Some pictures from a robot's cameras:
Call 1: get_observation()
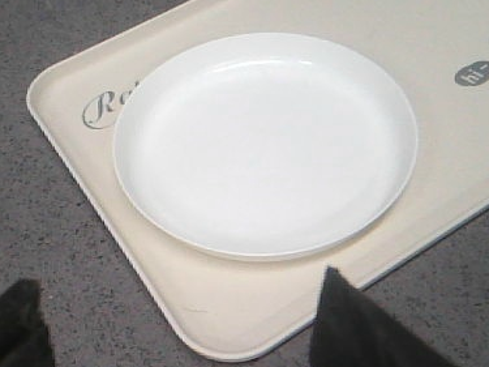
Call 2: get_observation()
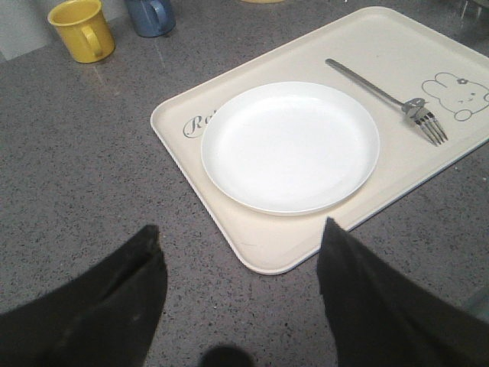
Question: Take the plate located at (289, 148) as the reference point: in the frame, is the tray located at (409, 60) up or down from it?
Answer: up

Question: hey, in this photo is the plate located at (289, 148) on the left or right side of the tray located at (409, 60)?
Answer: left

